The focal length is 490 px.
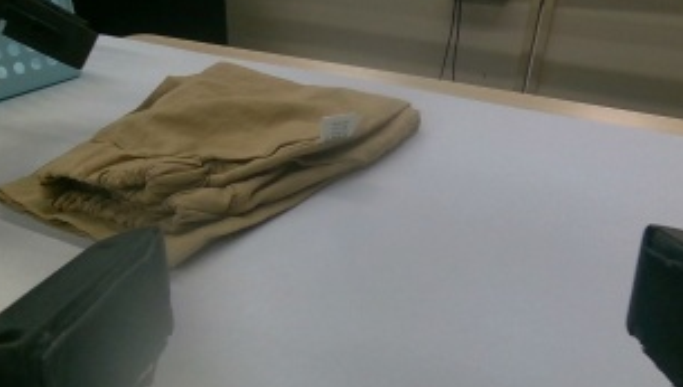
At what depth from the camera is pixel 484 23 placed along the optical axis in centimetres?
140.1

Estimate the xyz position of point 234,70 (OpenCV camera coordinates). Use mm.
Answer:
(-86, -99, 398)

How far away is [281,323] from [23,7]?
0.735 feet

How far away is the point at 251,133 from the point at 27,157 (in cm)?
15.1

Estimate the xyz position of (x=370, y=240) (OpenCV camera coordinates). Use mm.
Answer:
(15, 24, 249)

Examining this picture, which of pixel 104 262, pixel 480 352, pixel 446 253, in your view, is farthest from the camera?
pixel 446 253

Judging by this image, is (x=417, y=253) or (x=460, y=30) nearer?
(x=417, y=253)

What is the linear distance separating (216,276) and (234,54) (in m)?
0.440

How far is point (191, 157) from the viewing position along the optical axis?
25.9 cm

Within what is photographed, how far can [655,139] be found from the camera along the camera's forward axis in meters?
0.352

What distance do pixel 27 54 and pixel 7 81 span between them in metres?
0.029

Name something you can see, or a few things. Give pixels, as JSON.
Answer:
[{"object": "garment", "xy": [218, 153]}]

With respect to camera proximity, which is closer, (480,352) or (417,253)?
(480,352)

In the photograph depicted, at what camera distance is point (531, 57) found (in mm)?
1400

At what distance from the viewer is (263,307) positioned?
0.687 ft

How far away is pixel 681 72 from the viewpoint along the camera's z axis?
125.7cm

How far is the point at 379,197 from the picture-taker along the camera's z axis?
0.284 metres

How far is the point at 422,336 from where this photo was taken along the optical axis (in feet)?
0.638
